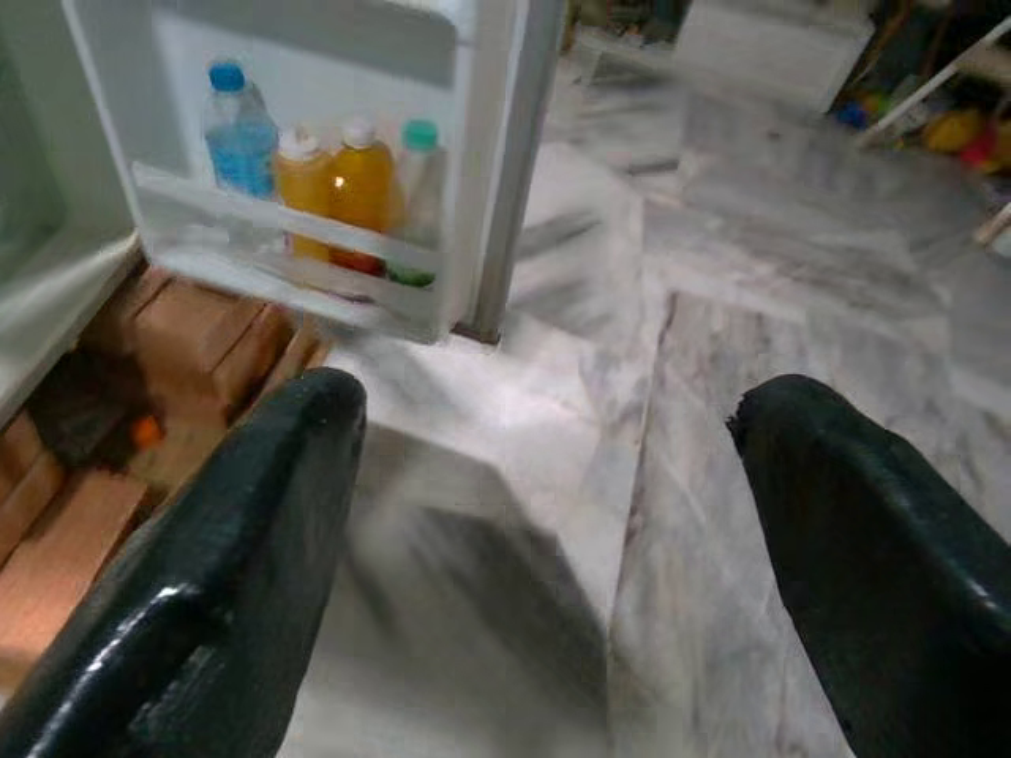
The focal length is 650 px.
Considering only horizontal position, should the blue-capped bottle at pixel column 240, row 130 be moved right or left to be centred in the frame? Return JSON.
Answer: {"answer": "right"}
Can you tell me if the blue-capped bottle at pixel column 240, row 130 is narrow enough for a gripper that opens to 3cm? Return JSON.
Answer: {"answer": false}
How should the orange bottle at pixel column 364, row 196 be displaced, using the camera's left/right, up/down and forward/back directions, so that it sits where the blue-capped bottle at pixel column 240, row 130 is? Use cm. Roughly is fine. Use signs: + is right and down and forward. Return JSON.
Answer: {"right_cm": -10, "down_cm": -5, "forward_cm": -2}
